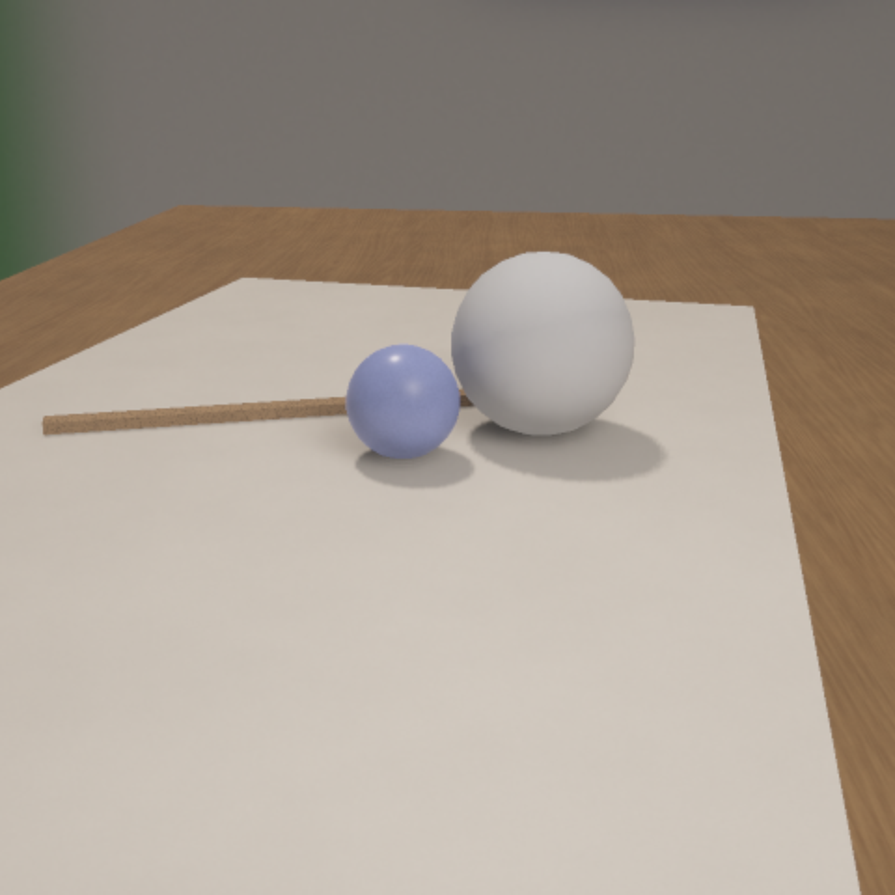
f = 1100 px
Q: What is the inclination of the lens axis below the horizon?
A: 19°
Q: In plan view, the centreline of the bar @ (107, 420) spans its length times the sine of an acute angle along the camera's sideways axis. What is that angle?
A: 74°
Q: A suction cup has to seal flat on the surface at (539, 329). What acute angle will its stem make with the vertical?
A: 66°
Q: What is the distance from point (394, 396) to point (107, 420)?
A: 11.9 cm
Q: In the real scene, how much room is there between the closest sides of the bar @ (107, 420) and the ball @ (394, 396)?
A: 3.4 cm
